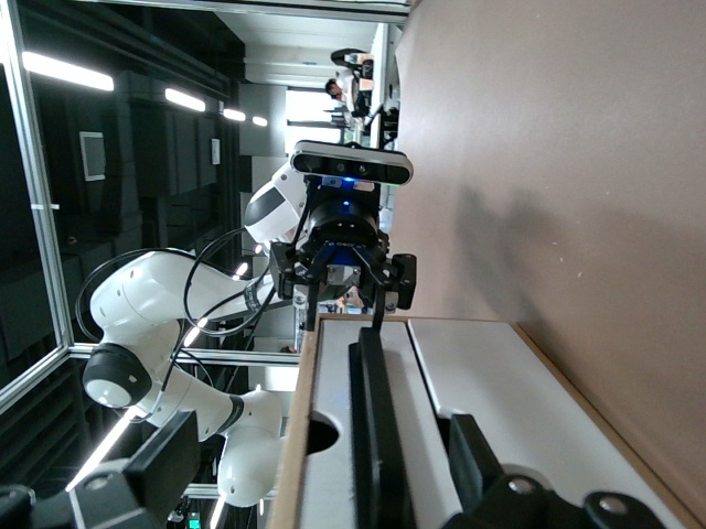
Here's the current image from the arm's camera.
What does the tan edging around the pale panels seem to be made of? Wood or plywood
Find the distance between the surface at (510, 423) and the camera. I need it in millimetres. ~260 mm
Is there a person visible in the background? Yes, a person can be seen in the background near the top of the photo.
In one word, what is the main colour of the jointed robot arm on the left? White
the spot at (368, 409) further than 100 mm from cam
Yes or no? yes
